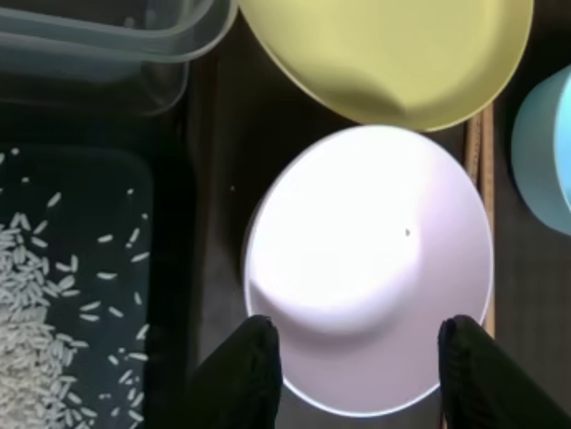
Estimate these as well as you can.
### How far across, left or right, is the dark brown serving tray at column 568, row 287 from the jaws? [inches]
5.3 in to the right

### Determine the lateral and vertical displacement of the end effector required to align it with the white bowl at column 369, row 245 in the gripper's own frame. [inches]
0.3 in to the right and 3.6 in down

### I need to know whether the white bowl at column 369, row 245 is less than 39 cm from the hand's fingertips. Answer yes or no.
Yes

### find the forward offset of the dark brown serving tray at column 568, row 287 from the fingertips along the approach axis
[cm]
19.8 cm

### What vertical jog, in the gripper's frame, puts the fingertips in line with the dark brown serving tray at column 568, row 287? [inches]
6.1 in down

